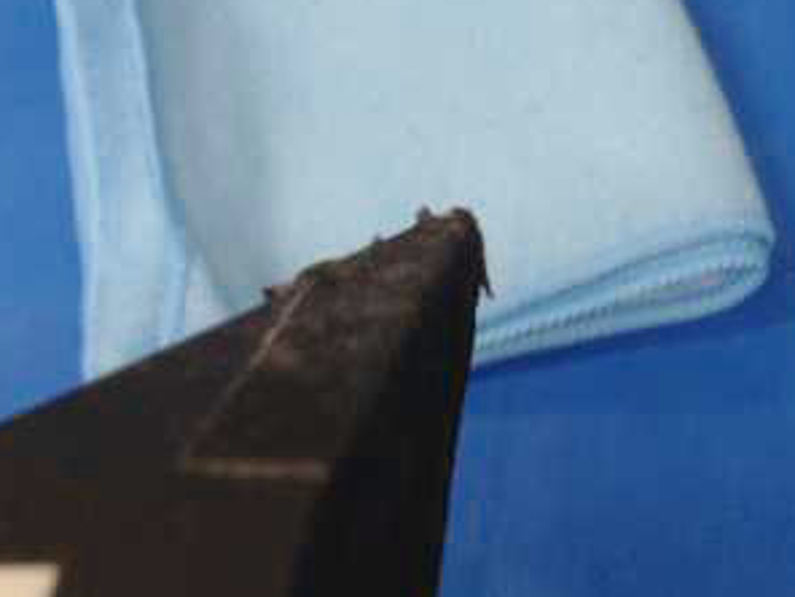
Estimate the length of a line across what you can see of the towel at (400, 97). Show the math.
Actual size ≈ 14.4 cm
Opposite edges: (71, 139), (705, 59)
Apparent size = √((705 - 71)² + (139 - 59)²) = 639 px
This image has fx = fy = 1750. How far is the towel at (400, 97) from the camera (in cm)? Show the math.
Distance from the camera = focal length × actual size / apparent size = 1750 × 14.4 / 639 = 39.4 cm
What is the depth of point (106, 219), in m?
0.374
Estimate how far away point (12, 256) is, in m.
0.383
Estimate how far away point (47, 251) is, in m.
0.384
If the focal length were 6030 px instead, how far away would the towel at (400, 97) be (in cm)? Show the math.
Distance from the camera = focal length × actual size / apparent size = 6030 × 14.4 / 639 = 135.9 cm
